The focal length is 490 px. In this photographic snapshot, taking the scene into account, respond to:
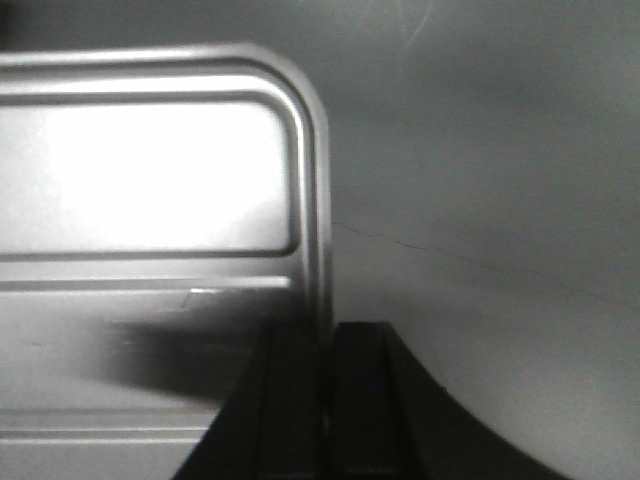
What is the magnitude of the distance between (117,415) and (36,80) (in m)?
0.091

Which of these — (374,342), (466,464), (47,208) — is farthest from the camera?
(47,208)

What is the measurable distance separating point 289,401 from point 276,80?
0.072 meters

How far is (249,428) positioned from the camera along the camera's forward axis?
76 millimetres

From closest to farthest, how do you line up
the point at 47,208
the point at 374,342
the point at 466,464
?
1. the point at 466,464
2. the point at 374,342
3. the point at 47,208

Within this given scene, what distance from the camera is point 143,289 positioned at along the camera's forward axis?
0.426ft

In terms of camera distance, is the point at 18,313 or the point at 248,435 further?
the point at 18,313

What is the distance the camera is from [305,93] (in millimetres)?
109

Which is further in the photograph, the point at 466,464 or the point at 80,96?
the point at 80,96

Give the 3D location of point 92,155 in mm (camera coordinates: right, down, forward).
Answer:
(-56, -17, 124)

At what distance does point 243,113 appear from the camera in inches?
4.71

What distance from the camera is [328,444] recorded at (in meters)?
0.076

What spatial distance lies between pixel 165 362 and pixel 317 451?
0.074 meters

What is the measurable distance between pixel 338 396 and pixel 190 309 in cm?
5.7

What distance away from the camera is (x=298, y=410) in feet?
0.266

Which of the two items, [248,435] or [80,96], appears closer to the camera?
[248,435]

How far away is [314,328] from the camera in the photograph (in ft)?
0.354

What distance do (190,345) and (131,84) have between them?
0.068 m

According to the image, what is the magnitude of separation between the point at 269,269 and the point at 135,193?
3.8cm

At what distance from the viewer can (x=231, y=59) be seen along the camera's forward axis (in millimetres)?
116

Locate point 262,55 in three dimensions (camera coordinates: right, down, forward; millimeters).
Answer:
(-12, -37, 108)

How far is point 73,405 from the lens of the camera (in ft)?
0.452

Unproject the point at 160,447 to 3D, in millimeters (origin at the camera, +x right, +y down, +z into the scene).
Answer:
(-43, 61, 136)
